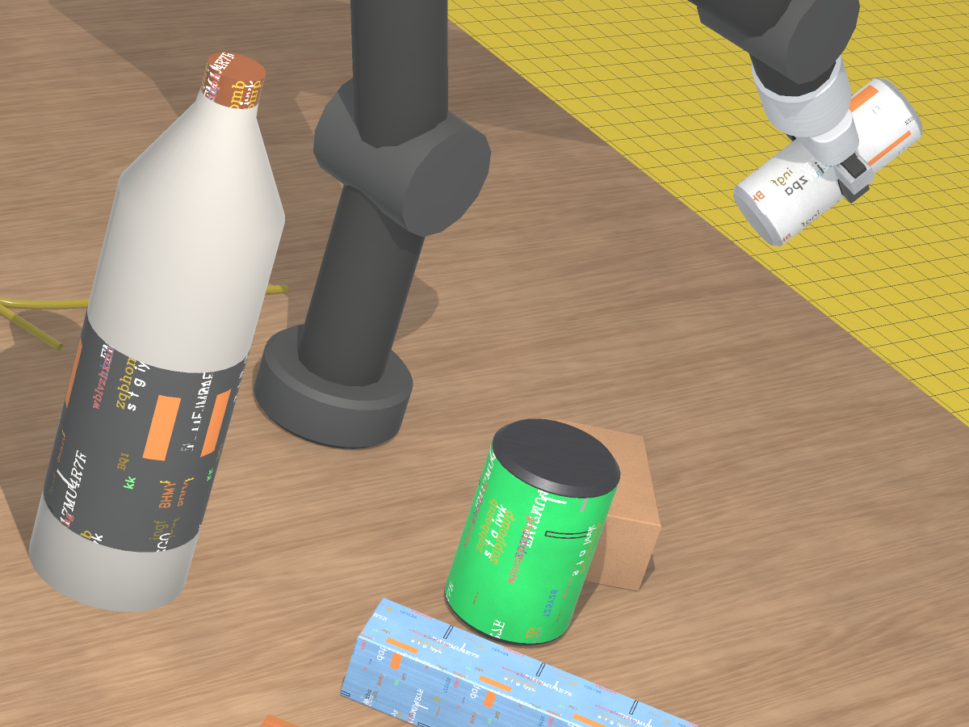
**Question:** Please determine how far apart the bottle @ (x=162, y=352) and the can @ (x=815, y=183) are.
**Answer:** 0.72 metres

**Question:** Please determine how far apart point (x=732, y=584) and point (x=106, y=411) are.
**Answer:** 0.44 metres

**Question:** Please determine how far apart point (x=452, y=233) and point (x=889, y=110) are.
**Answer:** 0.32 metres

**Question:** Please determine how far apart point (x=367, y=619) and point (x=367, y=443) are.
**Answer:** 0.18 metres

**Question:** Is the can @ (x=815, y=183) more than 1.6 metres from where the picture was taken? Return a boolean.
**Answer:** True

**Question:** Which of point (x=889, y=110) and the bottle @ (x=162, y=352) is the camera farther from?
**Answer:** Point (x=889, y=110)

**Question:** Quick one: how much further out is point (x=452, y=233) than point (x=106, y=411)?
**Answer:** 0.54 metres

